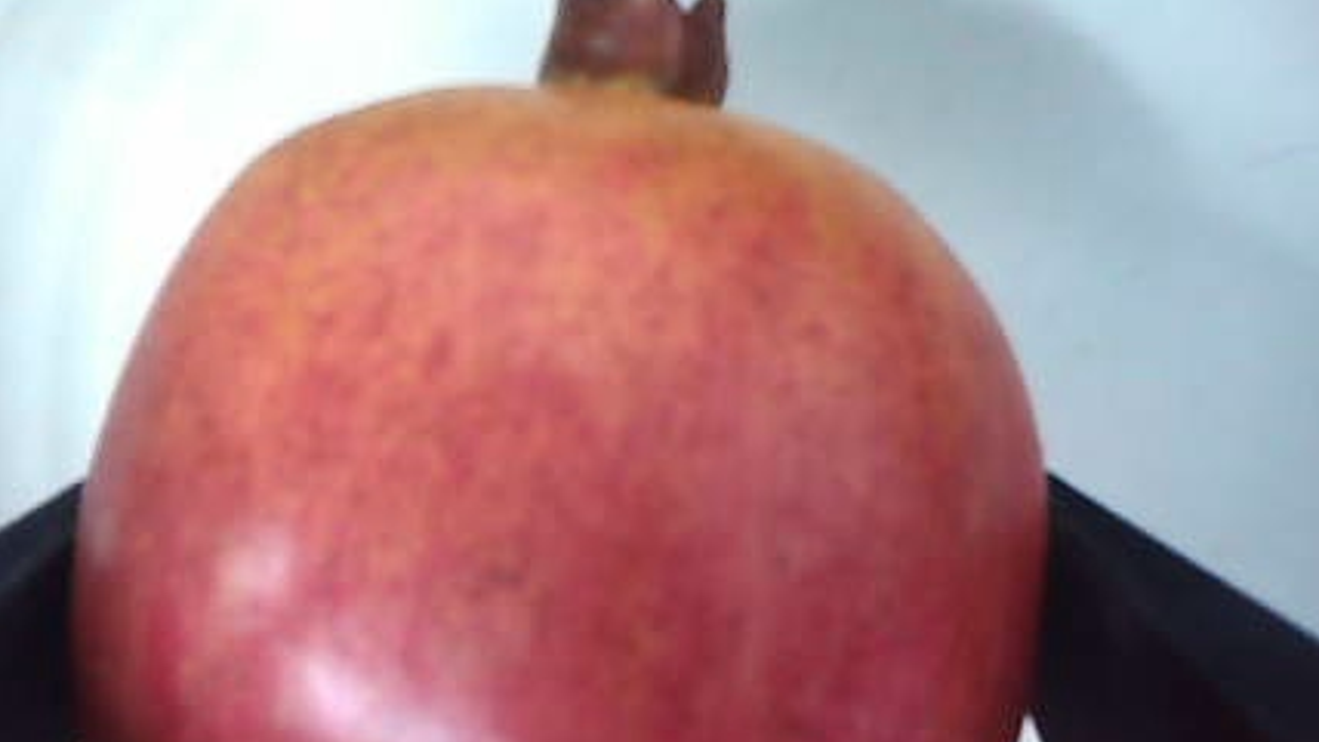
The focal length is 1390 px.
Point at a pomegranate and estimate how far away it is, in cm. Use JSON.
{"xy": [562, 534], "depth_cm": 8.2}
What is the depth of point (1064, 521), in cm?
11.3
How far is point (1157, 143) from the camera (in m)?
0.158
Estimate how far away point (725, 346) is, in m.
0.088
